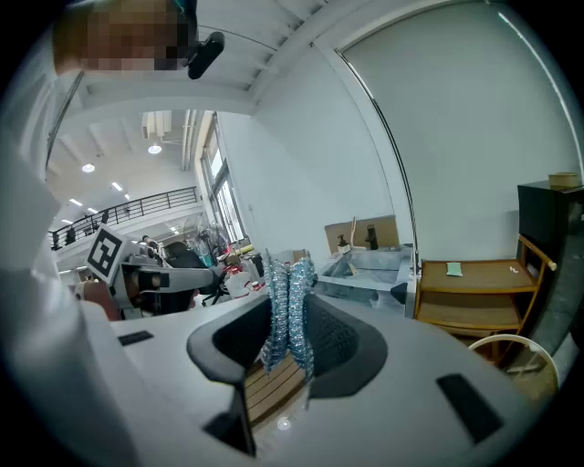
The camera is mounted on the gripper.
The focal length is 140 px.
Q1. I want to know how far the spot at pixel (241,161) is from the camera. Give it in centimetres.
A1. 208.0

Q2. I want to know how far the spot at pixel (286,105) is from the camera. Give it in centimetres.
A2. 114.7

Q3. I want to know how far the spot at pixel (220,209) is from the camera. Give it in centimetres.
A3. 425.6

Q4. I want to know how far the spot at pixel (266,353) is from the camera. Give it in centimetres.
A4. 9.0

